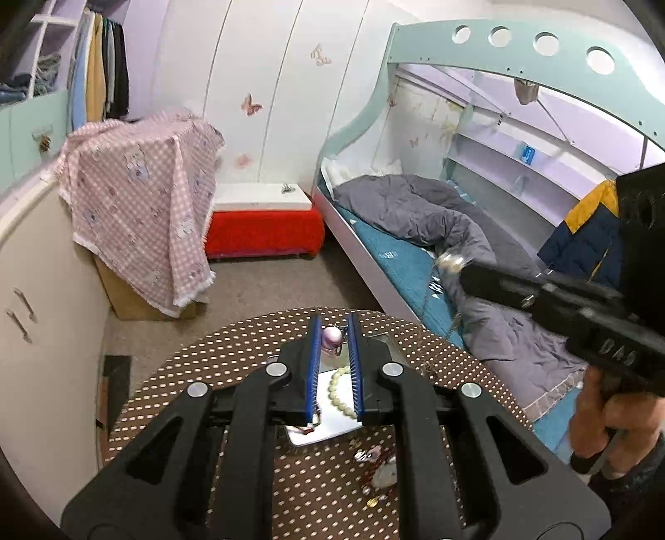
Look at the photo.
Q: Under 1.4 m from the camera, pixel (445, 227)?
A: Yes.
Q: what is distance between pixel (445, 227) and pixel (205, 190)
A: Pixel (445, 227) and pixel (205, 190) sit about 1.16 m from each other.
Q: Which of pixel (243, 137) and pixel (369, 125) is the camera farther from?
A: In this photo, of pixel (243, 137) and pixel (369, 125), the more distant one is pixel (369, 125).
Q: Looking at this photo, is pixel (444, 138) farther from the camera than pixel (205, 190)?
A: Yes.
